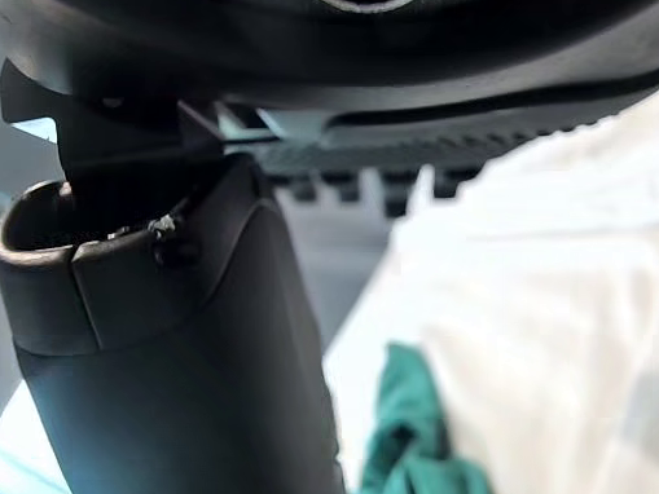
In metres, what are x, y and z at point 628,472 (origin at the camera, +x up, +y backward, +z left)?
(-0.128, -0.223, -0.170)

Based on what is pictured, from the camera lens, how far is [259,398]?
64mm

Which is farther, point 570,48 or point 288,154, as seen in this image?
point 288,154

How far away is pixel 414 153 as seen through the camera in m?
0.076

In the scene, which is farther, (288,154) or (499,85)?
(288,154)

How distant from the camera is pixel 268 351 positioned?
65 mm

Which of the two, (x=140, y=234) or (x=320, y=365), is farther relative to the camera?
(x=320, y=365)

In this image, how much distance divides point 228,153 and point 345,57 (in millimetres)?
30

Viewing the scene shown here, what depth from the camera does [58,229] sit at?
2.40 inches

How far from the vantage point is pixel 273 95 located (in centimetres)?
5.1

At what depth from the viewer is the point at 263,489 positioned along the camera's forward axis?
0.220 ft

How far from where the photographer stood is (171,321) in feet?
0.182

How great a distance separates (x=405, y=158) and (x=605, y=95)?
0.033 meters

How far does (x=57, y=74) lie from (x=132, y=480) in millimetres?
62

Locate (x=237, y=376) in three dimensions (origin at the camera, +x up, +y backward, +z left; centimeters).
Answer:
(-2.0, -6.1, 1.4)

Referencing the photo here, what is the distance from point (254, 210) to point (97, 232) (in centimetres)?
2.4

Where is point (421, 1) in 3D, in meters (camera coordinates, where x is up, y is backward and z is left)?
(0.029, -0.046, -0.011)

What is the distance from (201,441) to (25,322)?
3.1cm

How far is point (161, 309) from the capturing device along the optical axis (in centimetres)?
5.5

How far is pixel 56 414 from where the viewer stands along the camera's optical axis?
0.061 meters

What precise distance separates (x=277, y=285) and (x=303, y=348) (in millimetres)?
15
